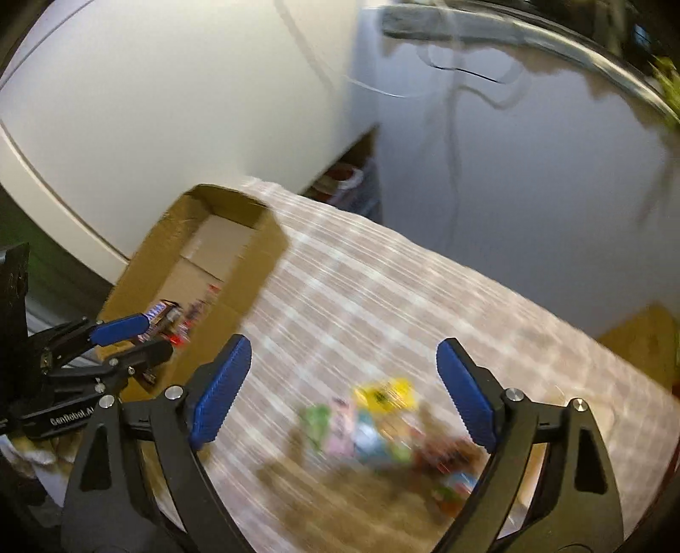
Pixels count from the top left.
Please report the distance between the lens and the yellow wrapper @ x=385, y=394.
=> Approx. 0.192 m.
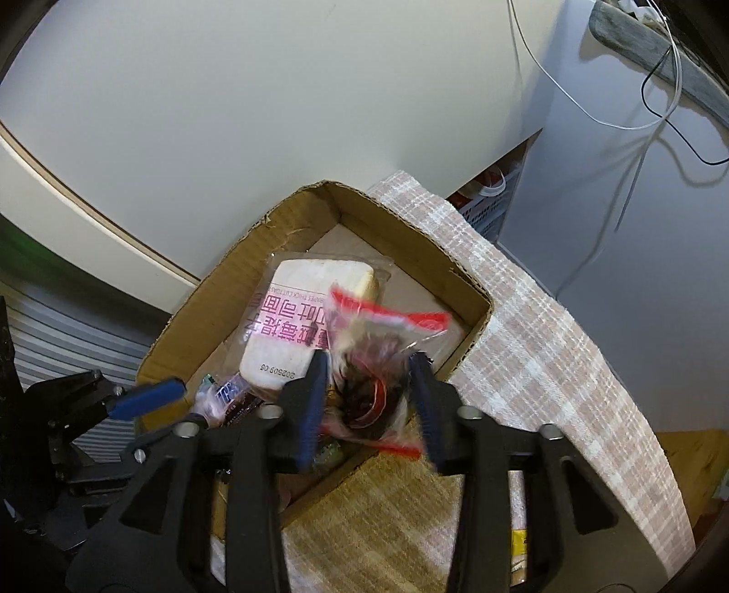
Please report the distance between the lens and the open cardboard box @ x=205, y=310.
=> Approx. 0.206 m.
